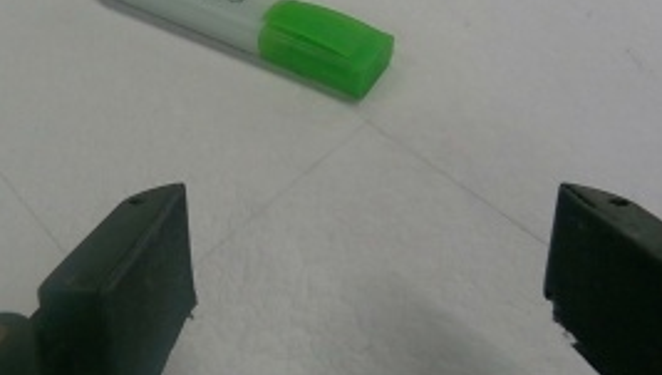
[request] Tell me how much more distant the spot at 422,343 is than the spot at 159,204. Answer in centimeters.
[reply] 4.7 centimeters behind.
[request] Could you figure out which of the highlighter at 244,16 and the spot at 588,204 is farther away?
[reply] It would be the highlighter at 244,16.
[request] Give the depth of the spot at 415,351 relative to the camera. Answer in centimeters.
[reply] Around 13.3 centimeters.
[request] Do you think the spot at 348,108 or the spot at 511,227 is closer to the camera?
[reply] Should be the spot at 511,227.
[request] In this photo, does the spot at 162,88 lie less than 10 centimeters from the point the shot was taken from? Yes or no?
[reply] no
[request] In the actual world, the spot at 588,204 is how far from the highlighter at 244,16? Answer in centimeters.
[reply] Somewhere around 13.4 centimeters.
